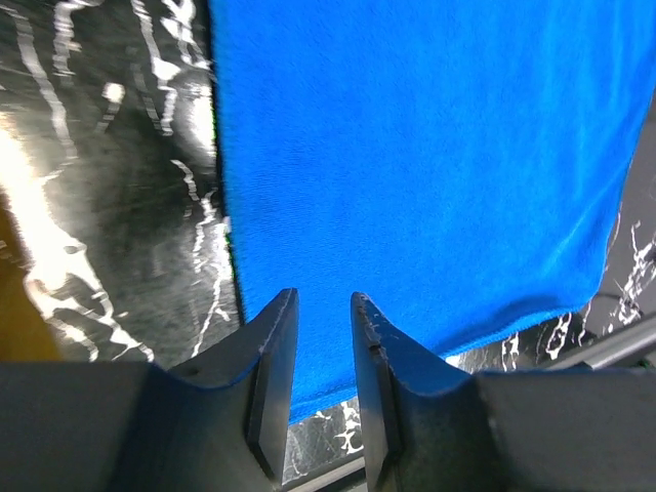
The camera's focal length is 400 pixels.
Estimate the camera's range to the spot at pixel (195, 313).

The z-distance from the camera to the spot at pixel (195, 313) is 19.8 cm.

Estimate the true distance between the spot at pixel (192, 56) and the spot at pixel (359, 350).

The distance of the spot at pixel (192, 56) from the spot at pixel (359, 350) is about 13.0 cm.

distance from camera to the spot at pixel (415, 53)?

Seen from the camera, the spot at pixel (415, 53) lies at a depth of 19.5 cm.

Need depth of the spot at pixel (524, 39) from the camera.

Seen from the camera, the spot at pixel (524, 39) lies at a depth of 22.1 cm.

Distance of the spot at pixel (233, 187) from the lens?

The spot at pixel (233, 187) sits 18.2 cm from the camera.

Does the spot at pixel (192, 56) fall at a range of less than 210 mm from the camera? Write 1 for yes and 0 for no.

1

